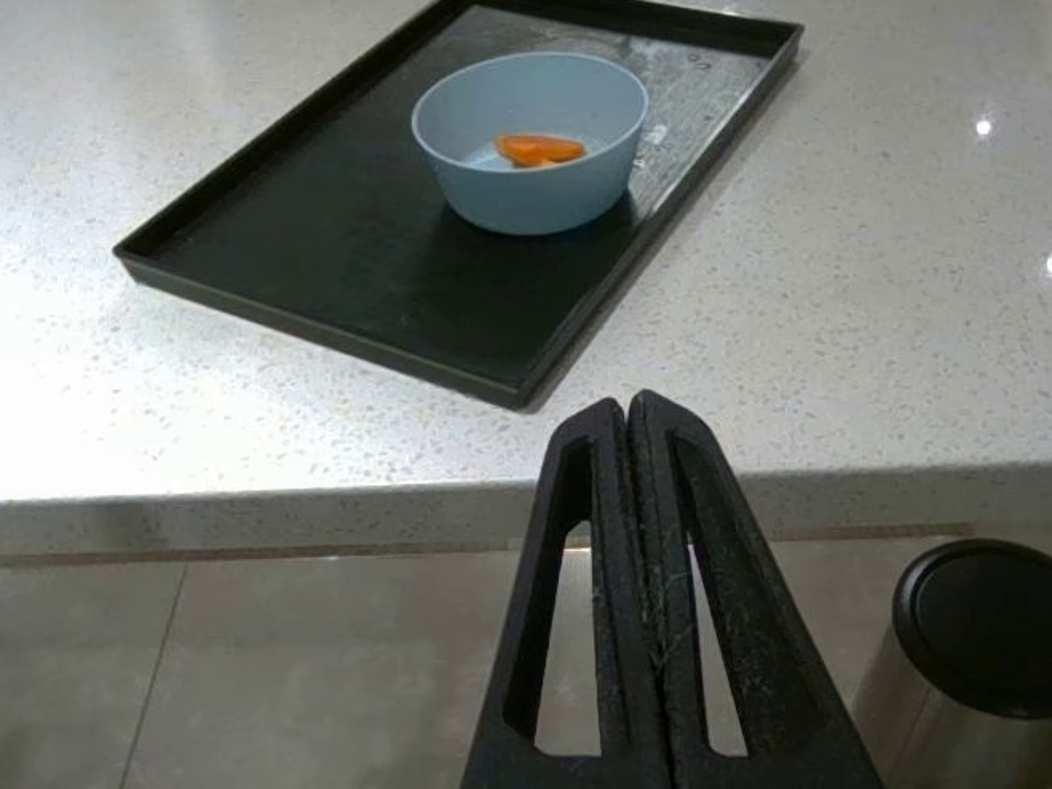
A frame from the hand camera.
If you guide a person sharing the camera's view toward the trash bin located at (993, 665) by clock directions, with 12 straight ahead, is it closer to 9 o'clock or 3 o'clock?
3 o'clock

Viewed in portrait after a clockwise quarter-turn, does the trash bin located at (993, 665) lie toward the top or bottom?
bottom

